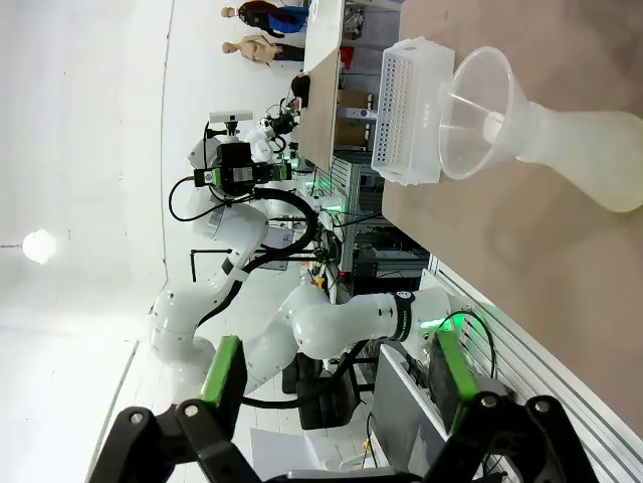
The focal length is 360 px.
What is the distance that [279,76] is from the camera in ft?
14.258

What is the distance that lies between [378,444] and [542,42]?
1.251 m

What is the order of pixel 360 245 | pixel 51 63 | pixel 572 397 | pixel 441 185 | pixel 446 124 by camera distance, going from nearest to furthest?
pixel 446 124 → pixel 572 397 → pixel 441 185 → pixel 360 245 → pixel 51 63

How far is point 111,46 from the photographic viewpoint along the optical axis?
3635 millimetres

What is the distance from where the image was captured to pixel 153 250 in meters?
4.735

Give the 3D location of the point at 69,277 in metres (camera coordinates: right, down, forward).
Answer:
(-3.788, 0.446, 4.522)

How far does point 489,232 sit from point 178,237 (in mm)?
4795

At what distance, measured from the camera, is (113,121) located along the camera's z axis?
4.000 metres

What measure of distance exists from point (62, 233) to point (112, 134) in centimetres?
162.9

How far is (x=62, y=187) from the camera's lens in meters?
4.091

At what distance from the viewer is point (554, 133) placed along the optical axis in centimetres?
22.2

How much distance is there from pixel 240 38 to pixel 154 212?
2564 mm

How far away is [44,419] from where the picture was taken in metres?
2.239

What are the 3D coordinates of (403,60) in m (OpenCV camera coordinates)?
(0.187, -0.435, 0.763)

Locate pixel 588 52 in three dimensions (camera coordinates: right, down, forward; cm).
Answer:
(31.5, -23.1, 30.6)

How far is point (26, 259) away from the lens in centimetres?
423.1

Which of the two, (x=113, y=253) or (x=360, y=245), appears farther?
(x=113, y=253)

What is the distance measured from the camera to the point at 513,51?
1.441 ft

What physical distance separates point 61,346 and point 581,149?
445.7 cm

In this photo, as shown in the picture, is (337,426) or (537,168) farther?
(337,426)

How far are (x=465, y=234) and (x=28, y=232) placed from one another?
5.793m

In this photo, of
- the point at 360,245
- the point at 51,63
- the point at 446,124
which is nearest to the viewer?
the point at 446,124

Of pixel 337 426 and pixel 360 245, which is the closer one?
pixel 360 245
